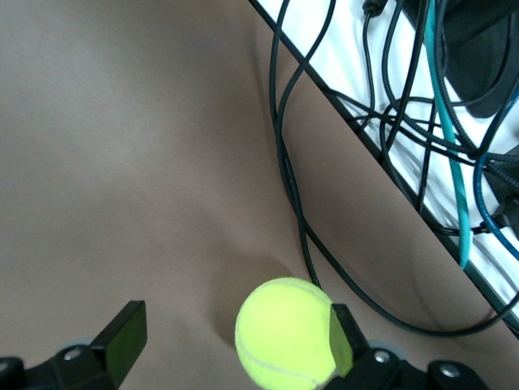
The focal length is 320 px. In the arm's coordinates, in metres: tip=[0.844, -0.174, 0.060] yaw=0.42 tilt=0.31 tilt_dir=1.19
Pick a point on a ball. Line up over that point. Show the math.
Ball: pixel (283, 331)
Spot straight below the gripper: (226, 288)
Error right in the picture ≈ 0.024 m
Error up in the picture ≈ -0.013 m
Picture right, in the arm's axes = (cos(yaw), sin(yaw)) = (cos(0.42), sin(0.42)) = (0.913, 0.408)
Picture up, in the arm's axes = (-sin(yaw), cos(yaw)) = (-0.408, 0.913)
Move = error right · picture right + error up · picture up = 0.024 · (0.913, 0.408) + (-0.013) · (-0.408, 0.913) = (0.027, -0.002) m
Goal = tip + move = (0.844, -0.174) + (0.027, -0.002) = (0.871, -0.176) m
Length of the move = √(0.027² + (-0.002)²) = 0.027 m
Already lined up (within 0.02 m)? 0.027 ≥ 0.02, so no
